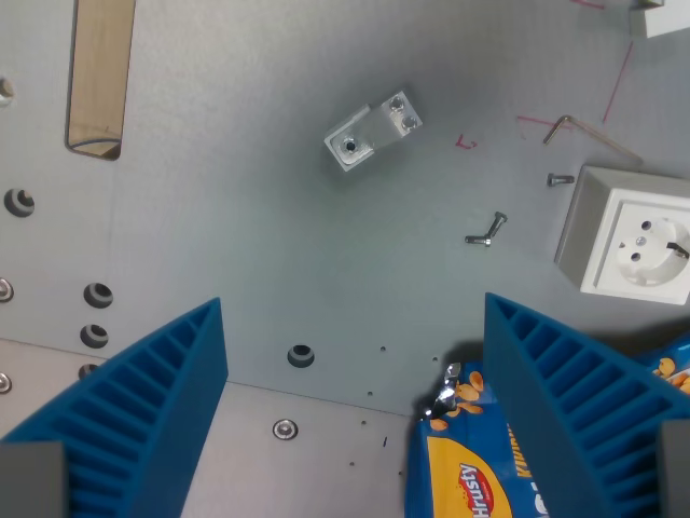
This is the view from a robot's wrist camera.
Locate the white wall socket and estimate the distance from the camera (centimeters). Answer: (631, 232), 36.2 centimeters
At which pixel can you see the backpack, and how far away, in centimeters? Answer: I'd need a view that shows the backpack, and this one doesn't.
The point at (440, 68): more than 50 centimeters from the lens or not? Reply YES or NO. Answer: NO
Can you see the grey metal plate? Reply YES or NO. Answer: YES
